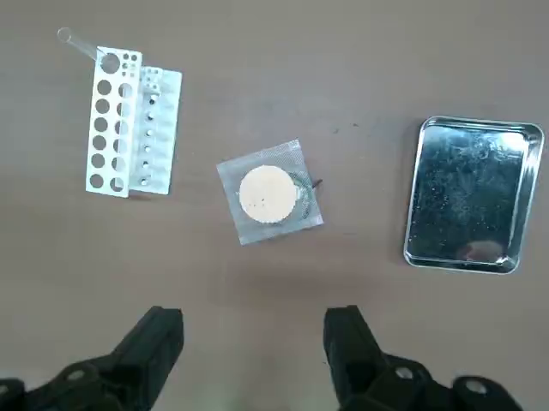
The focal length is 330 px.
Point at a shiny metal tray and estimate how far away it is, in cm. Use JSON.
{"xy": [472, 193], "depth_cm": 58.4}
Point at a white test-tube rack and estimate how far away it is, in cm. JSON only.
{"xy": [129, 121], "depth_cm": 50.6}
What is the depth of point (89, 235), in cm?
63.5
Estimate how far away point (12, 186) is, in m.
0.629
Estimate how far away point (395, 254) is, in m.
0.608
